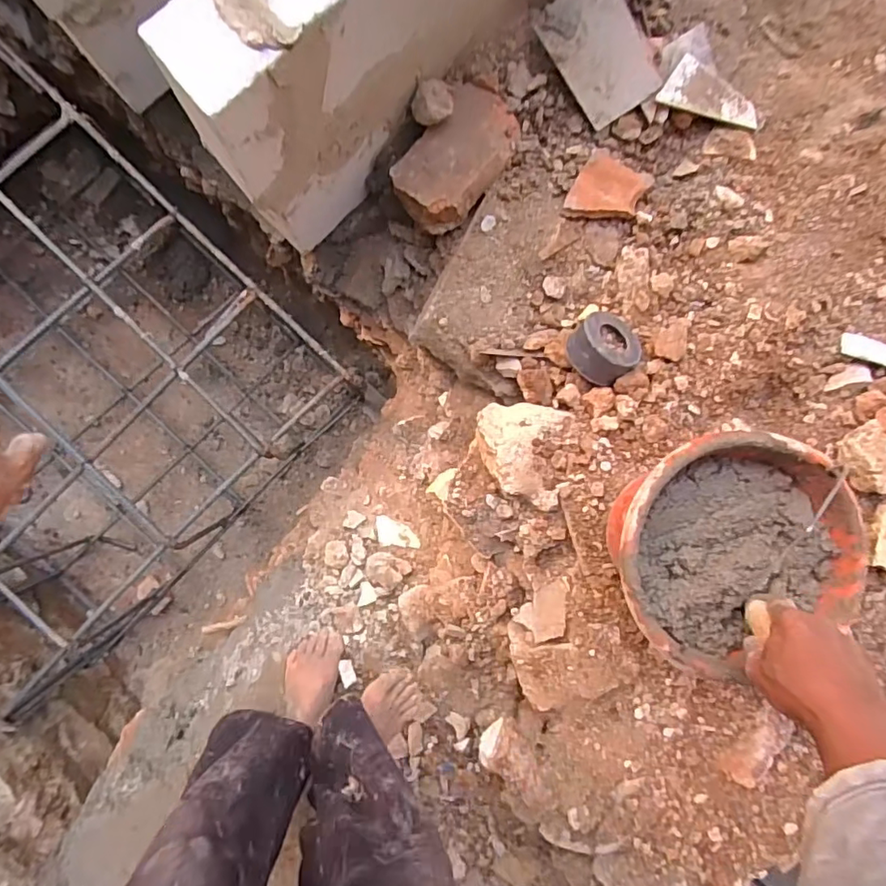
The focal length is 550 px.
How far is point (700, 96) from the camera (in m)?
0.693
